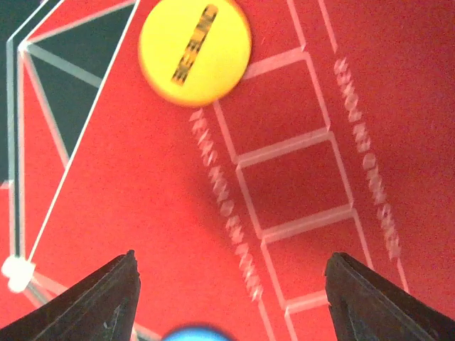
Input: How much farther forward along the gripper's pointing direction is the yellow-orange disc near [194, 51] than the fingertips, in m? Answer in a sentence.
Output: Ignoring sideways offset, the yellow-orange disc near [194, 51] is ahead of the fingertips along the gripper's axis by 0.060 meters.
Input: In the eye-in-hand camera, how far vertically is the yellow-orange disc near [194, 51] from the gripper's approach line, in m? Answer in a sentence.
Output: According to the wrist camera, the yellow-orange disc near [194, 51] sits relative to the claw's center line at 0.066 meters up.
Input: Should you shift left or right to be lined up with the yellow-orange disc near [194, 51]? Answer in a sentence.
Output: Relative to the gripper, the yellow-orange disc near [194, 51] is on the left.
